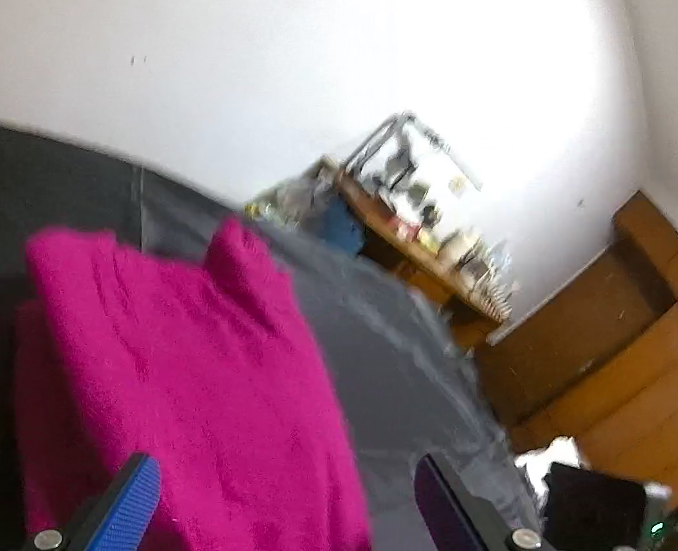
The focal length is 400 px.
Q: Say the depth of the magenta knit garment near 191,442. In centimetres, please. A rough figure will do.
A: 15 centimetres
